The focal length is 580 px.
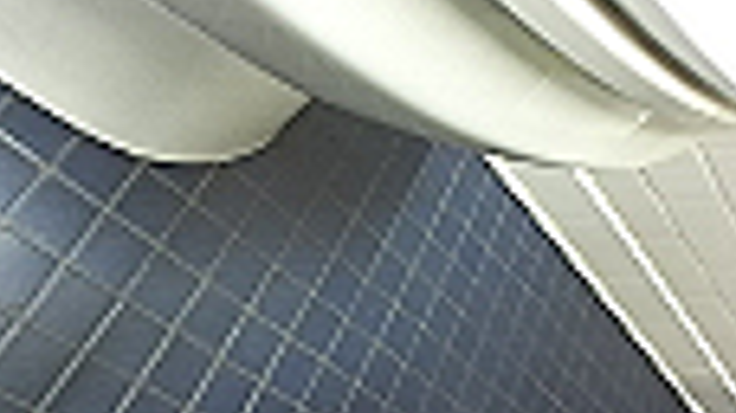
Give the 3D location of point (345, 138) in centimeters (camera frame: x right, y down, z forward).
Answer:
(-2.5, -7.7, 67.6)

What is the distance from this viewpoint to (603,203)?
811 mm

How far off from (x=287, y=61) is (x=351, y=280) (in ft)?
1.512

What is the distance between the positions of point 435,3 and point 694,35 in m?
0.070

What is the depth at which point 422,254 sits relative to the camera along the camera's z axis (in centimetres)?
72.5

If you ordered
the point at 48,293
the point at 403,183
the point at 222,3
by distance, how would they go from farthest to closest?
the point at 403,183, the point at 48,293, the point at 222,3

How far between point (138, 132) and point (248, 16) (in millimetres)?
340

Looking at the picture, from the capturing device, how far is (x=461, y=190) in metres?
0.791

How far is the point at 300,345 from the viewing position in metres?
0.597

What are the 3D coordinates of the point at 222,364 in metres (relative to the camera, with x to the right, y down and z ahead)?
(-0.136, 0.149, 0.544)

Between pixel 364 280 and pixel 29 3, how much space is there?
399 millimetres

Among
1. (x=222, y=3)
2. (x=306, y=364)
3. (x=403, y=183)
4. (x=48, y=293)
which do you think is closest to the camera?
(x=222, y=3)

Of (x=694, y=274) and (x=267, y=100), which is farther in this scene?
(x=694, y=274)

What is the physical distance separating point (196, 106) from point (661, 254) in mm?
710

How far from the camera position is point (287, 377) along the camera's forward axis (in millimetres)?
581

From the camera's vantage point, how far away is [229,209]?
0.574 metres

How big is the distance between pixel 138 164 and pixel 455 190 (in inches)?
16.08

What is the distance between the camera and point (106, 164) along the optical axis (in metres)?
0.512

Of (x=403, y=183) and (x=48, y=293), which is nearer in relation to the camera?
(x=48, y=293)

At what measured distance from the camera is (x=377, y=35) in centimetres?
17.4

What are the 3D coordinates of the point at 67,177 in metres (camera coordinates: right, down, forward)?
(-0.243, -0.022, 0.492)

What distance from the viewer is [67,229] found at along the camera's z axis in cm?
48.5

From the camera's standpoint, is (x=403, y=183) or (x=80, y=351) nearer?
(x=80, y=351)
